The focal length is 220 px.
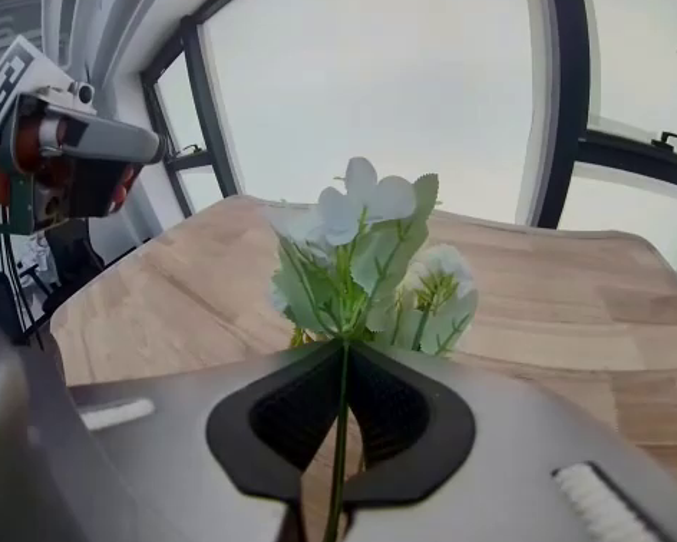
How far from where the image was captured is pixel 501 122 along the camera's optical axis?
1.638 feet

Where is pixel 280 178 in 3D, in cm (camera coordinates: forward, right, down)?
(110.8, -32.8, -50.5)

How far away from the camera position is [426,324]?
0.406 feet

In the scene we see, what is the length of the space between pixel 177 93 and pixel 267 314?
1.85 metres

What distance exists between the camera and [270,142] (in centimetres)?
98.6

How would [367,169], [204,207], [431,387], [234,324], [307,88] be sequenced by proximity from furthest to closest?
[204,207]
[307,88]
[234,324]
[367,169]
[431,387]

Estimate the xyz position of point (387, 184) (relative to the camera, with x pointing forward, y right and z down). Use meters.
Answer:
(0.100, 0.025, -0.043)

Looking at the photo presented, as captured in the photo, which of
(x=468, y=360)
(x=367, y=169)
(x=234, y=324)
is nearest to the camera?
(x=367, y=169)

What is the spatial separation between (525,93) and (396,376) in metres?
0.87

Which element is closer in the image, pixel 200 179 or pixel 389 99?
pixel 389 99

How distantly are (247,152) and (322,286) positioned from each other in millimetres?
1320

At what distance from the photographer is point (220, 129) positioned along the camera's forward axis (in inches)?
41.37

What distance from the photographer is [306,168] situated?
988 mm

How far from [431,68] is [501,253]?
2.143 feet

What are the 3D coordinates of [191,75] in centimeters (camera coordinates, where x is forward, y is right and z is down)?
(80.3, -87.9, -108.0)

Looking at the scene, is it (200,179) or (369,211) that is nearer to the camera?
(369,211)

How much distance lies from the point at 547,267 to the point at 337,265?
15.18 inches

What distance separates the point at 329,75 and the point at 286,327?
2.982 ft

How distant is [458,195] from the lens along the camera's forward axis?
0.74 metres

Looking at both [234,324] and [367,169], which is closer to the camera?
[367,169]

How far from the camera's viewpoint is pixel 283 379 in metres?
0.07

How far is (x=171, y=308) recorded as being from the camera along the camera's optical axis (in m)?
0.34

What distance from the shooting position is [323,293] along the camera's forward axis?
11.2 centimetres
